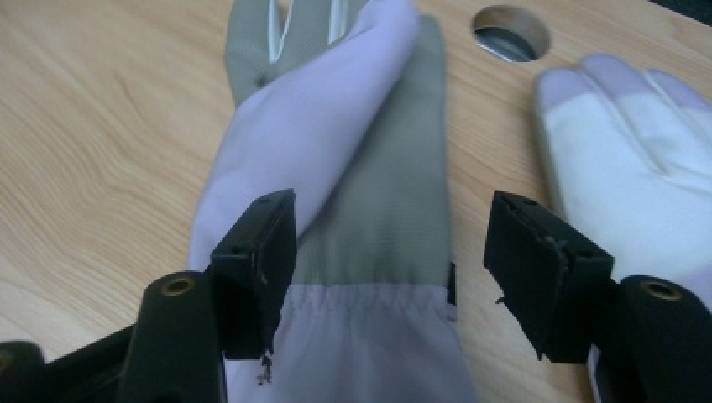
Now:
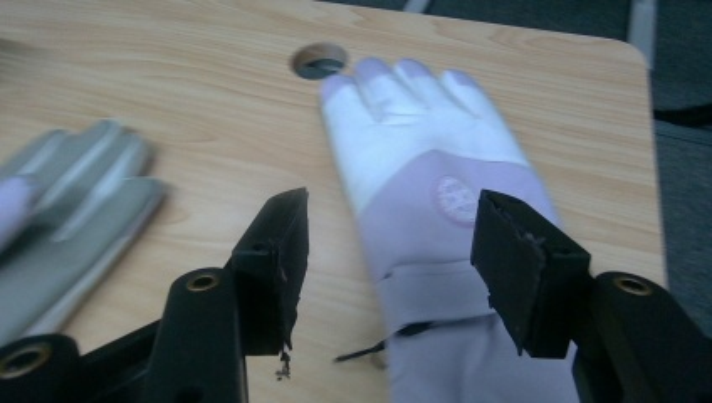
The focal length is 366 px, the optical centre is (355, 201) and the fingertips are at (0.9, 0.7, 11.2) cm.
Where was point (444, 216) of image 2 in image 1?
out of view
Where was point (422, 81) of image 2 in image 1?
[704, 119]
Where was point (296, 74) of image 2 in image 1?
[478, 44]
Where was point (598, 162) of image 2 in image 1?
out of view
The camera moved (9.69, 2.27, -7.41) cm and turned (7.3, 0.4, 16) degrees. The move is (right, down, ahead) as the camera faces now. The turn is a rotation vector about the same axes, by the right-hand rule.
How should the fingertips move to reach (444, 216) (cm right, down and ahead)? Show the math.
Same point in image 1: out of view, so can't triangulate
Depth: about 18.2 cm
Right of the camera = (x - centre x) * depth / focal length = (444 - 355) * 18.2 / 366 = 4.4 cm
Down from the camera = (y - centre y) * depth / focal length = (216 - 201) * 18.2 / 366 = 0.7 cm
Offset = (right, down, depth) - fingertips = (4.4, 0.7, 18.2) - (0.9, 0.7, 11.2) = (3.5, 0.0, 7.0) cm
Between the fingers? no
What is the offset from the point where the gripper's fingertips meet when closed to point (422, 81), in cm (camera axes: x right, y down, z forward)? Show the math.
Same point in image 1: (704, 119)
Lens distortion: small
With the camera's turn undone = (704, 119) rotated by (-7.3, -0.4, -16) degrees = (659, 79)
Shift in x = 659 - 422 = 237 px
Pixels from centre = 659 - 355 = 304 px
Depth = (focal length * move right - pixels from centre * move ahead) / shift = (366 * 9.69 - 304 * (-7.41)) / 237 = (3546.54 - (-2252.64)) / 237 = 5799.18 / 237 = 24.5 cm
Right of the camera = (x - centre x) * depth / focal length = (422 - 355) * 24.5 / 366 = 4.5 cm
Down from the camera = (y - centre y) * depth / focal length = (81 - 201) * 24.5 / 366 = -8.0 cm
Offset = (right, down, depth) - fingertips = (4.5, -8.0, 24.5) - (0.9, 0.7, 11.2) = (3.6, -8.7, 13.3) cm
Between the fingers? no
